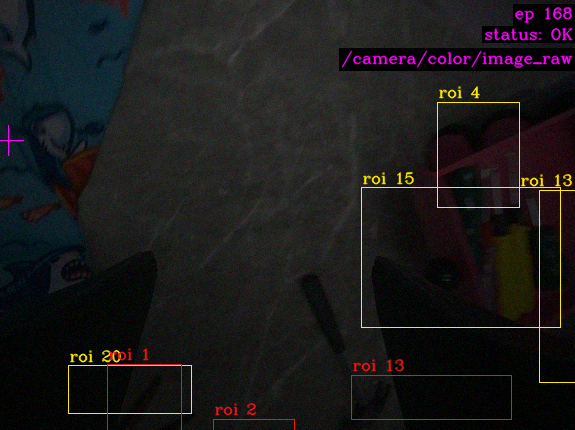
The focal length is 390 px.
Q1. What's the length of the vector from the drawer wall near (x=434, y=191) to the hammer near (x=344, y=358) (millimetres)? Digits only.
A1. 184

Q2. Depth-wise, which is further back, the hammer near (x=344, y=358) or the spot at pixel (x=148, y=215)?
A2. hammer near (x=344, y=358)

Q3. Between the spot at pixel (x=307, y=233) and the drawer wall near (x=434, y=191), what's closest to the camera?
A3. drawer wall near (x=434, y=191)

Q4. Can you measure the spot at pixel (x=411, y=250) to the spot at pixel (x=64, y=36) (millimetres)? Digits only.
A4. 384

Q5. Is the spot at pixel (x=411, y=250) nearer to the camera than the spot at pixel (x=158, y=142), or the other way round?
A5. spot at pixel (x=158, y=142)

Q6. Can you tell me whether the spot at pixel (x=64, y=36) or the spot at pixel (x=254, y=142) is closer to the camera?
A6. spot at pixel (x=64, y=36)

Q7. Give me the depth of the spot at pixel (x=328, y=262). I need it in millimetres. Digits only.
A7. 382

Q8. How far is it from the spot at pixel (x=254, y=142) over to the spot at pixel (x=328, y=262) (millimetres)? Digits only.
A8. 136

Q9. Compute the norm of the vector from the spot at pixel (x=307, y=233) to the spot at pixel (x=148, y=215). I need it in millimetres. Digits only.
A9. 148

